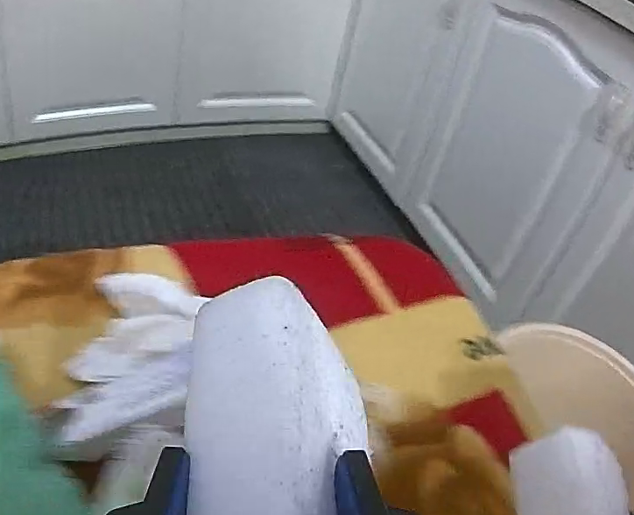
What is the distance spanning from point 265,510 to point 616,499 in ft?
0.469

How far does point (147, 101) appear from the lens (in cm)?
137.8

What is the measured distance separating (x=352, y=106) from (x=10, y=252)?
39.00 inches

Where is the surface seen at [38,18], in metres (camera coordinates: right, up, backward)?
(-0.642, 0.604, -1.090)

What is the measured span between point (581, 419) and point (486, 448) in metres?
0.318

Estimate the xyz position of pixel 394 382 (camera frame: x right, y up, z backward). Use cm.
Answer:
(5.1, -7.9, -34.1)

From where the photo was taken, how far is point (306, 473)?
10.8 centimetres

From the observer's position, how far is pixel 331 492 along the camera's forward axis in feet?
0.365

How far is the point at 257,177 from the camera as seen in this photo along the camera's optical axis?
1.434 m

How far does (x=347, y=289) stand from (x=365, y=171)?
3.919 ft

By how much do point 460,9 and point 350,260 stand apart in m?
0.854

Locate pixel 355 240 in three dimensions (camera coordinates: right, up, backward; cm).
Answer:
(3.2, 1.5, -45.0)

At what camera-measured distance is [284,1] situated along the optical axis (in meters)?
1.324

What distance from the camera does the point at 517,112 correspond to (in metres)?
0.944

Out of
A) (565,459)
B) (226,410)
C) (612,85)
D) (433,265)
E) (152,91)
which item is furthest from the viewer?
(152,91)

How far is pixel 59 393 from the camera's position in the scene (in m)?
0.280

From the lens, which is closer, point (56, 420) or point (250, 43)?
point (56, 420)

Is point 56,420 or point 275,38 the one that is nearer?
point 56,420

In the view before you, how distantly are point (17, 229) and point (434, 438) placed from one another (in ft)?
3.675

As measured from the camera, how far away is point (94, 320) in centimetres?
32.5

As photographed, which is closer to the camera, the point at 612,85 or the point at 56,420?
the point at 56,420

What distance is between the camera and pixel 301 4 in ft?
4.418

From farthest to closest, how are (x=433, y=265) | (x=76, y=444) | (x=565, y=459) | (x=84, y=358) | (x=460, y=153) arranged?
(x=460, y=153) → (x=433, y=265) → (x=84, y=358) → (x=76, y=444) → (x=565, y=459)
